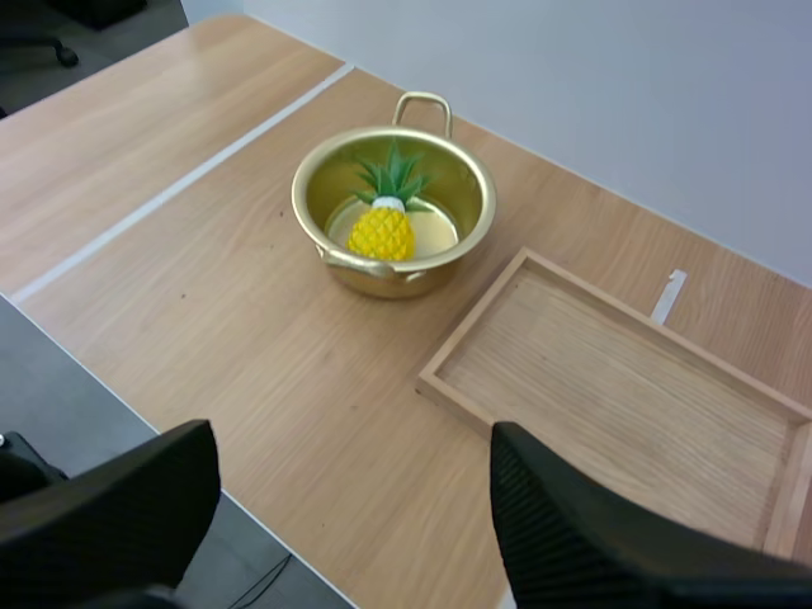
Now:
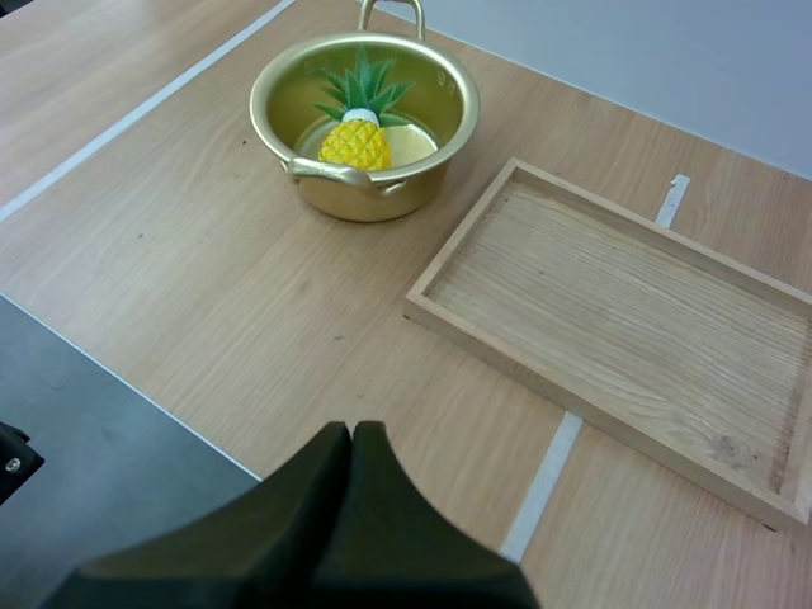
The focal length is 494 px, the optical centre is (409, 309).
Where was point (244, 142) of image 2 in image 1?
[281, 214]
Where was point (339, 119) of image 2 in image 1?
[369, 204]
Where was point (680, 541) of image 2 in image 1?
out of view
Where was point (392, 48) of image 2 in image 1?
[421, 143]
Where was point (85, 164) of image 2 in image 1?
[138, 225]
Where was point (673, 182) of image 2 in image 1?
[671, 276]
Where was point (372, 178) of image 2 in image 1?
[396, 268]
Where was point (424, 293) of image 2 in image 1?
[435, 373]
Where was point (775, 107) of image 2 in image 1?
[766, 217]
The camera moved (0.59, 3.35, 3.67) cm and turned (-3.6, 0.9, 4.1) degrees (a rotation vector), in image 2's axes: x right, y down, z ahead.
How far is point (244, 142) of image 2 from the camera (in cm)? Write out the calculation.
Match in image 1: (281, 214)
Lens distortion: small
Without the rotation = (281, 214) rotated by (3.6, -0.9, -4.1) degrees = (263, 191)
Parallax in y = 191 - 142 = 49 px
Pixels from centre = 191 - 309 = -118 px
Depth = (focal length × move down - pixels from centre × move ahead) / parallax = (494 × 3.35 - (-118) × 3.67) / 49 = (1654.9 - (-433.06)) / 49 = 2087.96 / 49 = 42.6 cm
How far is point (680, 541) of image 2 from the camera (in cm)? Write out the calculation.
Match in image 1: out of view, so can't triangulate
Depth by eye ≈ 28.0 cm
